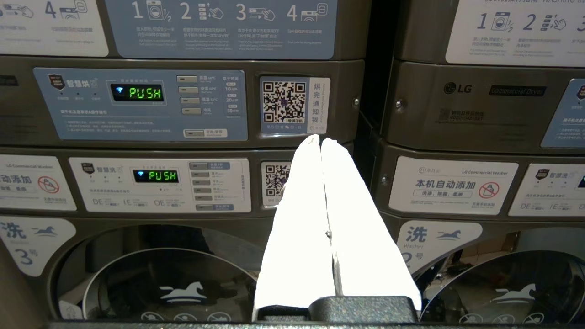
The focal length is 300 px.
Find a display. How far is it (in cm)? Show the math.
Location: (126, 92)
Edges: (112, 92), (162, 93)
Size in pixels = √((162 − 112)² + (93 − 92)²) = 50 px
Actual size ≈ 6.9 cm
Distance from the camera = focal length × actual size / size in pixels = 300 × 6.9 / 50 = 41.4 cm
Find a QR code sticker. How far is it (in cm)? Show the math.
Location: (283, 92)
Edges: (263, 102), (305, 102)
Size in pixels = 305 − 263 = 42 px
Actual size ≈ 6.2 cm
Distance from the camera = focal length × actual size / size in pixels = 300 × 6.2 / 42 = 44.3 cm
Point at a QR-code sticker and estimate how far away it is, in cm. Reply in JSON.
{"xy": [275, 169], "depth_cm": 49.2}
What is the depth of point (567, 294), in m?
0.664
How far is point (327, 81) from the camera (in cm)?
42.9
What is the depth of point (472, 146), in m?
0.470
